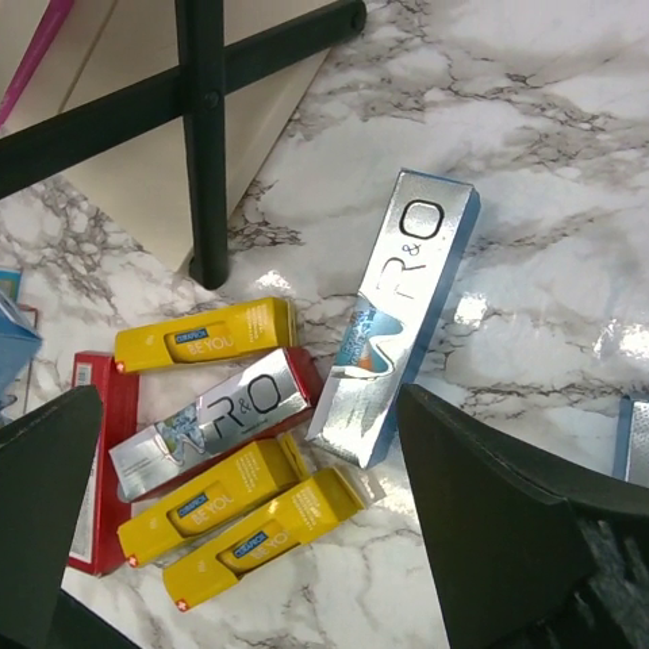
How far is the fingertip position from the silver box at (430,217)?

22.0 cm

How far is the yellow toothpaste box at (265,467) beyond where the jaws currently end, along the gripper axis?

8.7 cm

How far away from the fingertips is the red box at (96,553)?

37.1 cm

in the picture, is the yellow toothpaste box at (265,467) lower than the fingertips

yes

